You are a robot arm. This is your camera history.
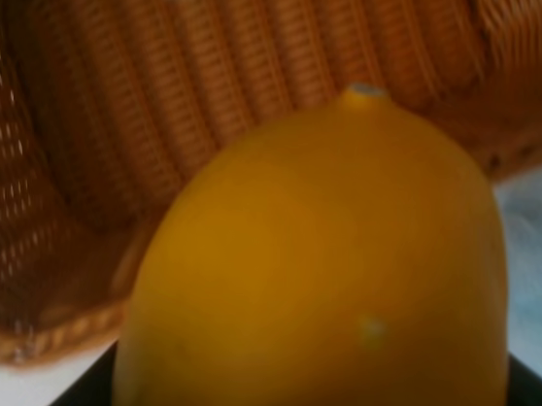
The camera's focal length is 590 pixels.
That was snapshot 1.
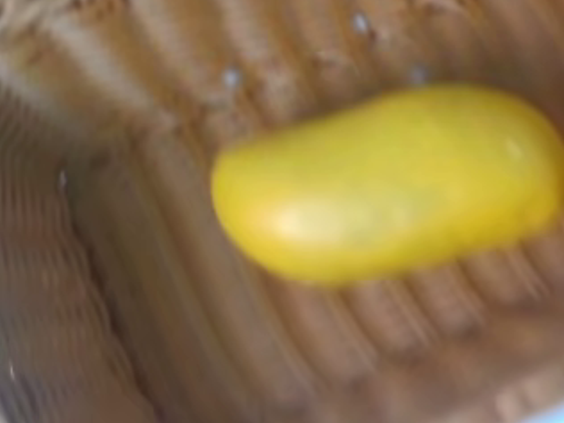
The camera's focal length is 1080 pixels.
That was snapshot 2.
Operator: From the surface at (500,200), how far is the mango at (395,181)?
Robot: about 3.8 cm
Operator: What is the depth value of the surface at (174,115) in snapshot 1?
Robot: about 30.2 cm
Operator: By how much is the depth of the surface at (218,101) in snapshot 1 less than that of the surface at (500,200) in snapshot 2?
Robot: 7.8 cm
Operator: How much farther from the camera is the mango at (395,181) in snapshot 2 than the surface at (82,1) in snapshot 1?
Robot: 7.5 cm
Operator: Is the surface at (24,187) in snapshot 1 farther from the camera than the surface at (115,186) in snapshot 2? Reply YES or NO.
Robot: NO
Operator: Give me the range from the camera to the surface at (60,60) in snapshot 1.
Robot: about 30.2 cm
